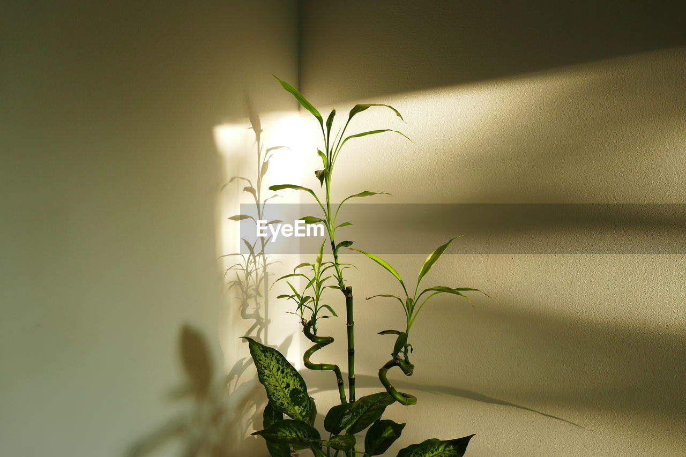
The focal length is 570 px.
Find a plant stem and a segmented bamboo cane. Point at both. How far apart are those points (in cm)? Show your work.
Plant stem: pixel (350, 342), depth ~ 92.6 cm
Segmented bamboo cane: pixel (321, 366), depth ~ 94.0 cm
Difference in the image plane ~ 6.4 cm
Depth difference = 94.0 - 92.6 = 1.4 cm
Straight-line distance = sqrt(difference in the image plane**2 + depth difference**2) = sqrt(6.4**2 + 1.4**2) = 6.6 cm
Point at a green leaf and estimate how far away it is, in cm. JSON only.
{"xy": [281, 381], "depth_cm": 88.7}
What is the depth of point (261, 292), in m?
1.131
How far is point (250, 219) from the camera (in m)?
1.094
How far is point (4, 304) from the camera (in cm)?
75.3
